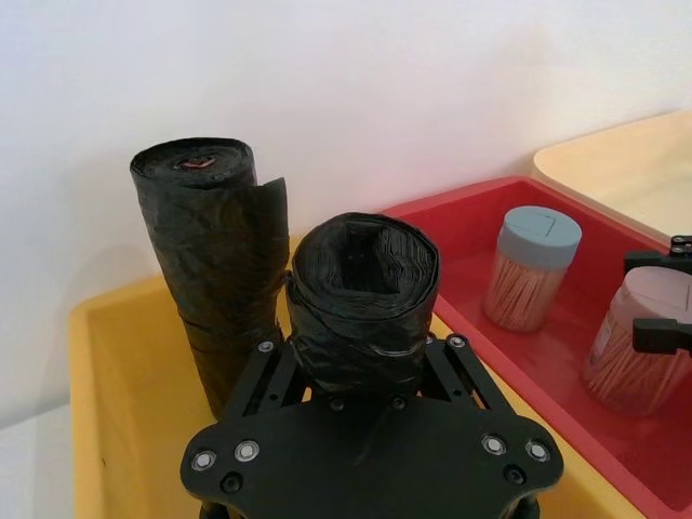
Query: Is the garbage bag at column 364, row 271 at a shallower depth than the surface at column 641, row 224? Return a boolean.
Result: True
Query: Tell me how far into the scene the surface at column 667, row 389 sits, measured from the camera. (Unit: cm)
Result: About 24cm
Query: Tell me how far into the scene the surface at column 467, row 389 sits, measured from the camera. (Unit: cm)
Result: About 14cm
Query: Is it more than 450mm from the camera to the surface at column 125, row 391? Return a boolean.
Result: False
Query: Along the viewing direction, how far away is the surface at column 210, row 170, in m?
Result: About 0.16m
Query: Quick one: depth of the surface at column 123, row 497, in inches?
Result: About 7in
